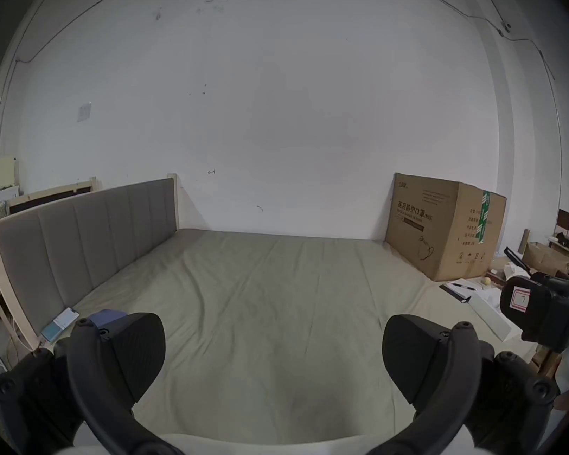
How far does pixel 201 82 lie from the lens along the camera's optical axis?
1015 mm

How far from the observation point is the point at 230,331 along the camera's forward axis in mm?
496

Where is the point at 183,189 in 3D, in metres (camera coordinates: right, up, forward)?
(-0.684, 0.257, 1.231)

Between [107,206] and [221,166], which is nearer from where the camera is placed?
[107,206]

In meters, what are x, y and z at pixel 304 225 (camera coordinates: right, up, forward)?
(0.133, 0.015, 1.328)

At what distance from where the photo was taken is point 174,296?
1.946ft

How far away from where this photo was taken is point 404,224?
112.2 cm

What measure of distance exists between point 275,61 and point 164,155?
38.62 inches

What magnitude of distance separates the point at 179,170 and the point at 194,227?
1.364 feet

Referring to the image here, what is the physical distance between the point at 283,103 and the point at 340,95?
0.38 meters

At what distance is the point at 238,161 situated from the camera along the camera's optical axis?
1.20 metres

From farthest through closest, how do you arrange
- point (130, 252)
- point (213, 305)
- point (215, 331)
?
point (130, 252) → point (213, 305) → point (215, 331)

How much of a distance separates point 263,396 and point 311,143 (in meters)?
1.24

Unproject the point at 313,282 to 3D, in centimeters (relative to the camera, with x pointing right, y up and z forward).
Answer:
(11.8, -22.2, 77.7)

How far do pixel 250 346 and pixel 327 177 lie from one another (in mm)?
1070

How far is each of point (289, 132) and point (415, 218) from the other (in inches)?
36.18

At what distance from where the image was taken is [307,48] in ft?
3.17

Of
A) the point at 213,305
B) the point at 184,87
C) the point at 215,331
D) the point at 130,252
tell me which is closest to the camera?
the point at 215,331

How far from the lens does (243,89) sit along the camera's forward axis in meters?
1.05

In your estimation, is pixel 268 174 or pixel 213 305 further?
pixel 268 174

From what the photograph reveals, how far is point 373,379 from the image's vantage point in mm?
356

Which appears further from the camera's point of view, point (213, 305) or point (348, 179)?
point (348, 179)

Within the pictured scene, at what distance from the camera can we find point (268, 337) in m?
0.49
